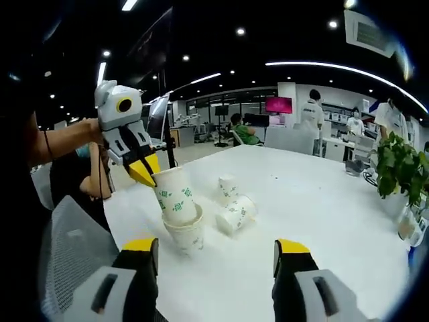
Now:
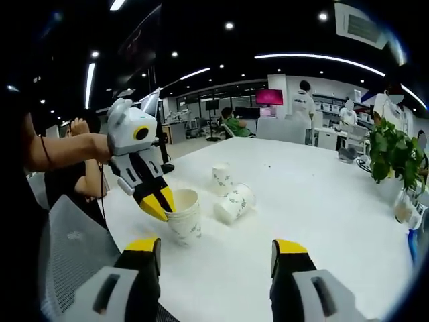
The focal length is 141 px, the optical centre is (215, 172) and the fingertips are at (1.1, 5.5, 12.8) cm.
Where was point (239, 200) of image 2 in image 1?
[238, 208]
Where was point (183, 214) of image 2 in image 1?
[185, 227]
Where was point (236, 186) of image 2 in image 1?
[239, 197]
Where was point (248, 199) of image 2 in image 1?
[249, 210]
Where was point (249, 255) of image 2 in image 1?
[247, 266]
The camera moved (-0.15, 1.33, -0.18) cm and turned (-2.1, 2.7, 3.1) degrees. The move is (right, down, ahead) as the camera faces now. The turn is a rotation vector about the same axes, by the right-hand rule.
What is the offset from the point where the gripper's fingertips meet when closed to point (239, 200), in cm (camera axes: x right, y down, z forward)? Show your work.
Same point in image 1: (238, 208)
Lens distortion: small
Without the rotation = (238, 208) rotated by (2.1, -2.7, -3.1) degrees = (233, 201)
Parallax in x = 233 - 239 = -6 px, too small to triangulate
Depth: about 31.0 cm
Right of the camera: about 5.5 cm
Down from the camera: about 6.2 cm
Offset = (right, down, depth) - fingertips = (5.5, 6.2, 31.0) - (1.1, 5.5, 12.8) = (4.4, 0.7, 18.2) cm
Between the fingers? no
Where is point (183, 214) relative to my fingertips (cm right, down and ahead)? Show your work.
Same point in image 1: (185, 227)
Lens distortion: small
Without the rotation = (185, 227) rotated by (2.1, -2.7, -3.1) degrees = (181, 223)
Parallax in y = 223 - 214 = 9 px, too small to triangulate
Depth: about 20.5 cm
Right of the camera: about -4.8 cm
Down from the camera: about 6.4 cm
Offset = (right, down, depth) - fingertips = (-4.8, 6.4, 20.5) - (1.1, 5.5, 12.8) = (-5.9, 0.9, 7.7) cm
Between the fingers? no
